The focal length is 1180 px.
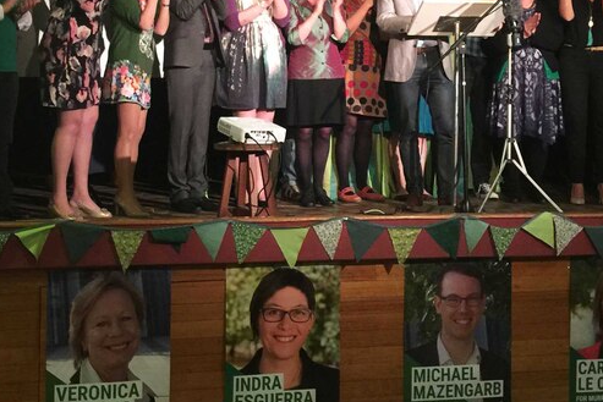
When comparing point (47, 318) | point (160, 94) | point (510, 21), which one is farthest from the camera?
point (160, 94)

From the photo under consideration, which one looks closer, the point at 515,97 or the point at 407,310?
the point at 407,310

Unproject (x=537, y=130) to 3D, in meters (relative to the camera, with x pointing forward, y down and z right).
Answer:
(6.45, -0.39, 1.30)

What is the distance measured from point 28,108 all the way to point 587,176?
3544 millimetres

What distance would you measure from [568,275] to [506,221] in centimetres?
39

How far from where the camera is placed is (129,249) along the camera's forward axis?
4829mm

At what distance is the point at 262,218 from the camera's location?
5.07 metres

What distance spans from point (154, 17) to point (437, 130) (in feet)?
5.18

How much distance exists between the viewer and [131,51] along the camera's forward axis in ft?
18.9

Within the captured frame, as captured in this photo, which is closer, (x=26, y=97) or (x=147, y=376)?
(x=147, y=376)

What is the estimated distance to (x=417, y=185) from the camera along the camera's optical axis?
20.2 ft

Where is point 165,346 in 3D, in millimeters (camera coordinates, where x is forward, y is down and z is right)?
(4919, 599, -559)

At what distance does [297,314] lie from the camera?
507 cm

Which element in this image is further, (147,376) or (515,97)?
(515,97)

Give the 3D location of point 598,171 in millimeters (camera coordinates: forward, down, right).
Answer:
(6469, -161, 1637)

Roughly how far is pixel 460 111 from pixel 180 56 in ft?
4.69

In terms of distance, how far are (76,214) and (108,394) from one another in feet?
3.30

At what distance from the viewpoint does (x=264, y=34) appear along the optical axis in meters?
6.10

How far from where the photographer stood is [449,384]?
5.20 m

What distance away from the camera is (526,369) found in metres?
5.27

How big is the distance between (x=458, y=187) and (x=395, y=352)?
1185 mm

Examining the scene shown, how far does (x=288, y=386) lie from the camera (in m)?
5.04

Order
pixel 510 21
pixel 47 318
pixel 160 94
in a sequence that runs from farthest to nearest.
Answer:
pixel 160 94 → pixel 510 21 → pixel 47 318
